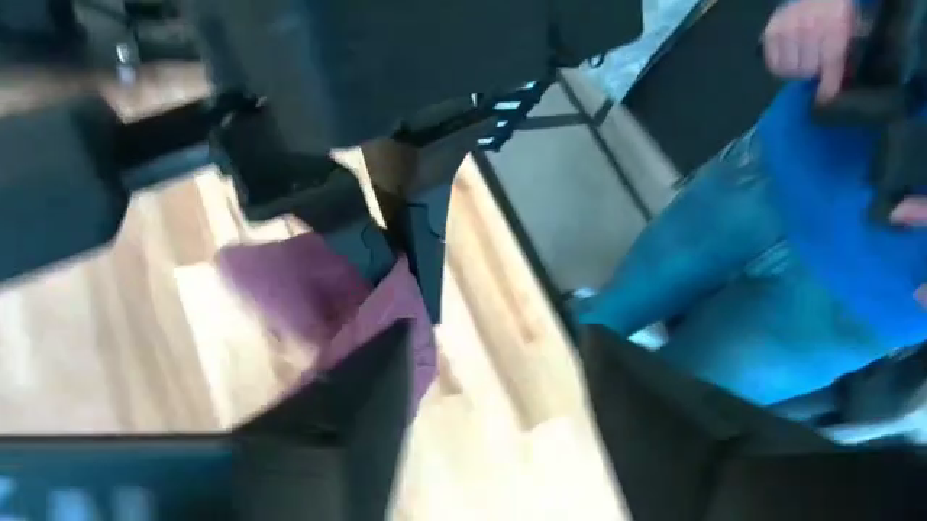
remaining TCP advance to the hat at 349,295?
59 millimetres
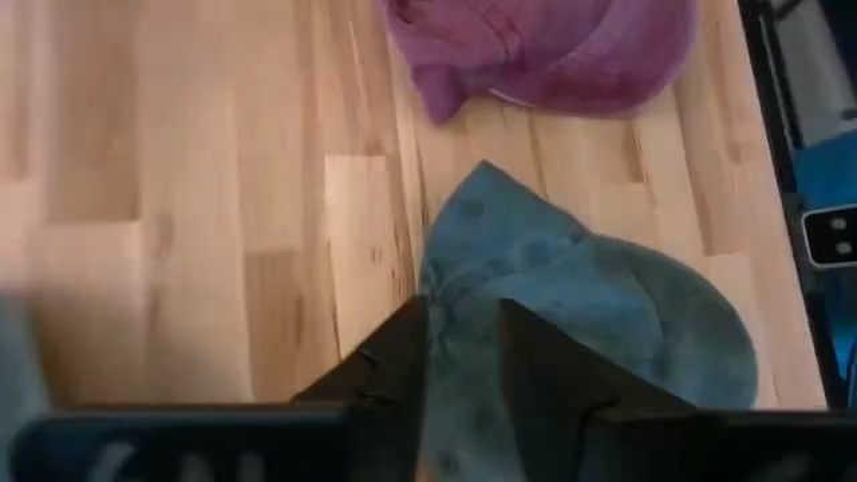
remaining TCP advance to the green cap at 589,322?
92 millimetres
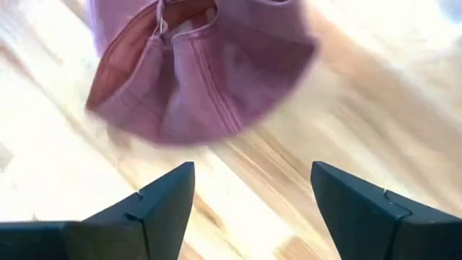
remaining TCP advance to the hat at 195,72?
131 millimetres
